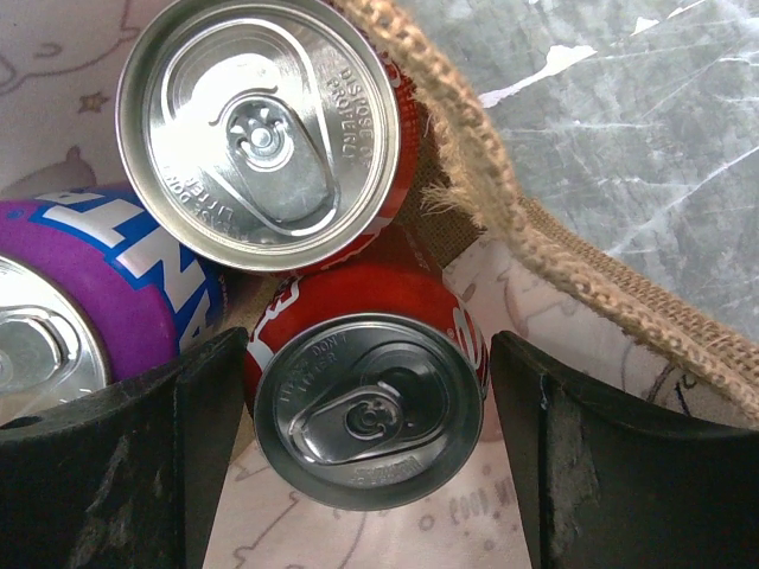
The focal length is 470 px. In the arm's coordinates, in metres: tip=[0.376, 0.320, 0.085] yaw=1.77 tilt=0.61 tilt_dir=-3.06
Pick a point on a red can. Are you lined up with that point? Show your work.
Red can: at (370, 415)
Spot straight below the gripper: (378, 333)
Offset right in the image ≈ -0.005 m
Offset up in the image ≈ -0.002 m
Image right, in the arm's axes = (cos(yaw), sin(yaw)) = (cos(1.77), sin(1.77)) = (-0.198, 0.980)
Image up, in the arm's axes = (-sin(yaw), cos(yaw)) = (-0.980, -0.198)
Move = offset right * image right + offset up * image up = -0.005 * (-0.198, 0.980) + (-0.002) * (-0.980, -0.198) = (0.003, -0.005) m
Target = tip + move = (0.376, 0.320) + (0.003, -0.005) = (0.379, 0.315) m
Distance to move = sqrt(0.003^2 + (-0.005)^2) = 0.006 m
Lined up (within 0.02 m)? 0.006 < 0.02, so yes
